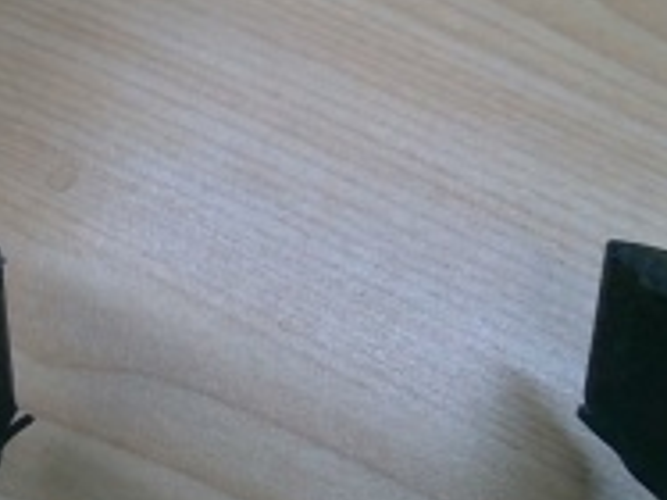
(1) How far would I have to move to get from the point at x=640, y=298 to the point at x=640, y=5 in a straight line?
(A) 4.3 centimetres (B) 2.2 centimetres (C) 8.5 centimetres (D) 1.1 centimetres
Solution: (C)
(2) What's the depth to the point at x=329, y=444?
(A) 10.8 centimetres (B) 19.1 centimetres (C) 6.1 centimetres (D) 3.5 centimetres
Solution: (A)
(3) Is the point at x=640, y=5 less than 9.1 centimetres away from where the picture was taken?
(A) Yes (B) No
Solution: (B)
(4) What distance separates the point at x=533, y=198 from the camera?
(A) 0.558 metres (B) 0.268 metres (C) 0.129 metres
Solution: (C)
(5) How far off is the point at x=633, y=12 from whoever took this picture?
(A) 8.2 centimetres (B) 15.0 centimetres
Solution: (B)
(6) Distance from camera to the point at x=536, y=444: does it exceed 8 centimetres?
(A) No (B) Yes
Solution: (B)
